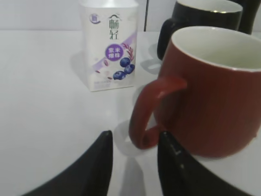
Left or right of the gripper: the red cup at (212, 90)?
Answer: Right
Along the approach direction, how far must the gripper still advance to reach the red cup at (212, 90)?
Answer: 0.7 inches
